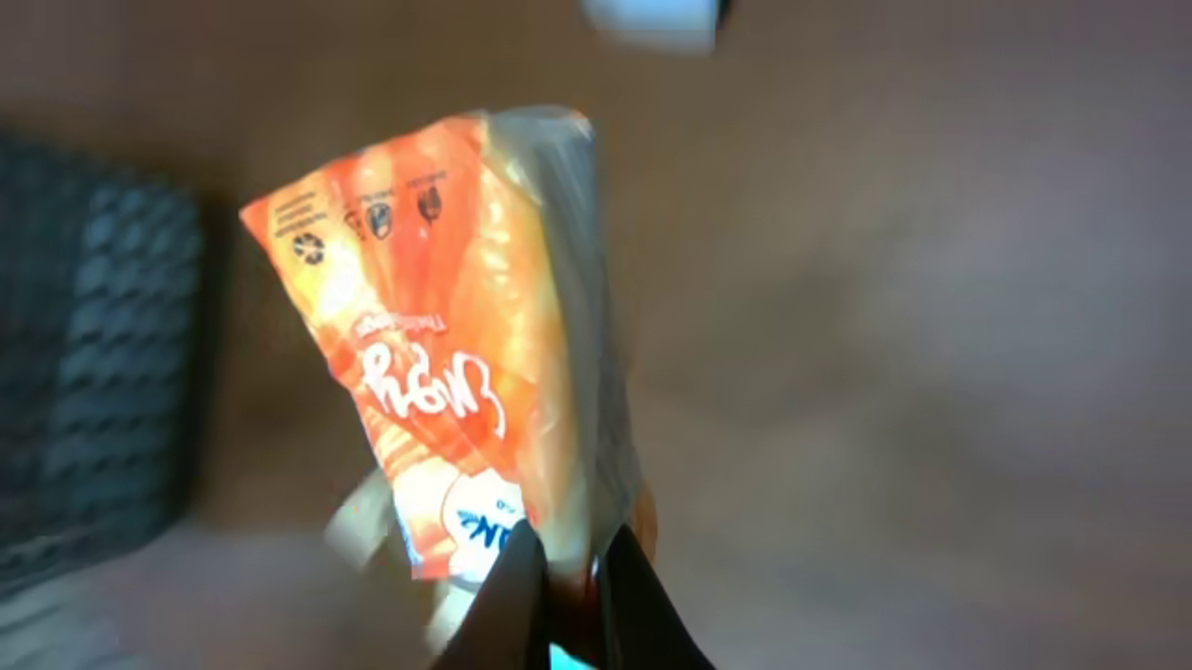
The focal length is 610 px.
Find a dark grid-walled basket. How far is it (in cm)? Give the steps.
Position in the image: (101, 241)
Endpoints: (100, 164), (100, 557)
Span in the image = 557 - 164 = 393 px
Real span ≈ 33.6 cm
Depth = focal length * real span / span in the image = 610 * 33.6 / 393 = 52.2 cm
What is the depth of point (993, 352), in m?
0.287
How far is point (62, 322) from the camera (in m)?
0.468
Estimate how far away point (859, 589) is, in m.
0.309
